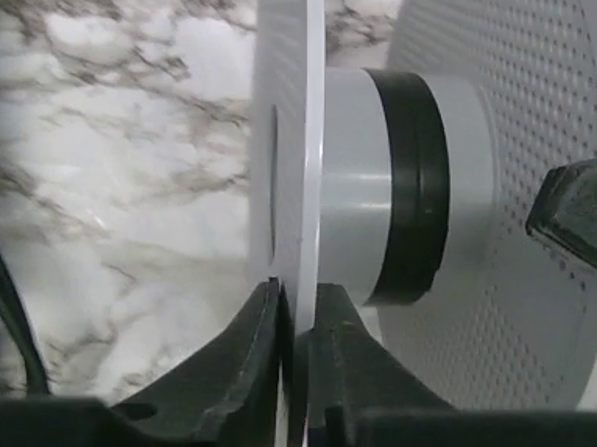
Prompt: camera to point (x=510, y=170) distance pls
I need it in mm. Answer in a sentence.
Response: The camera sees point (x=510, y=170) at a depth of 172 mm.

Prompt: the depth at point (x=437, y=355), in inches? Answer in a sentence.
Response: The camera is separated from point (x=437, y=355) by 8.2 in.

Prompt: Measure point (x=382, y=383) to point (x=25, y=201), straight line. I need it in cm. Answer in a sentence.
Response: The estimated distance from point (x=25, y=201) to point (x=382, y=383) is 24.7 cm.

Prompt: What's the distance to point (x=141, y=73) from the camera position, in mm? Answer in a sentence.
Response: Seen from the camera, point (x=141, y=73) lies at a depth of 299 mm.

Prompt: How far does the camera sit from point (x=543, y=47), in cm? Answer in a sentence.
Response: Measured from the camera, point (x=543, y=47) is 15.5 cm away.

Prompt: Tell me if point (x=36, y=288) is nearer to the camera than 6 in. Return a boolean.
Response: false

